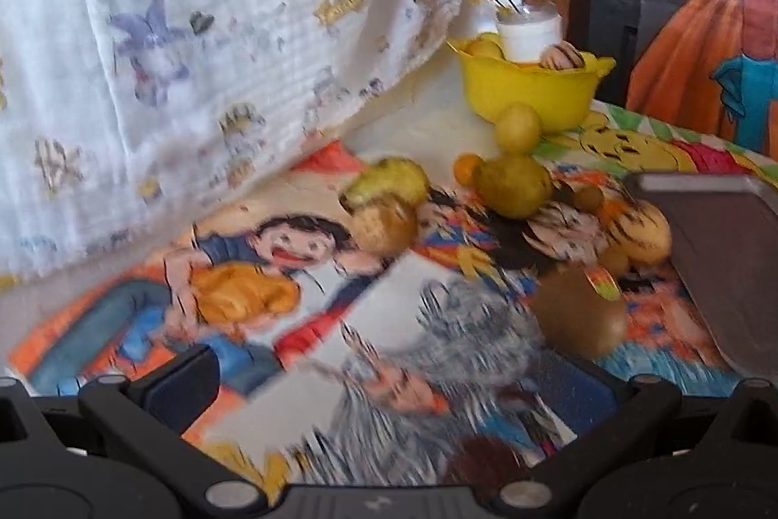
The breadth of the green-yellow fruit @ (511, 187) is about 5.8 centimeters.
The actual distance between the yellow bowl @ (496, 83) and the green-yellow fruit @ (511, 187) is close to 21.3 centimeters.
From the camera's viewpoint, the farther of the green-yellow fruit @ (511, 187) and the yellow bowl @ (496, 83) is the yellow bowl.
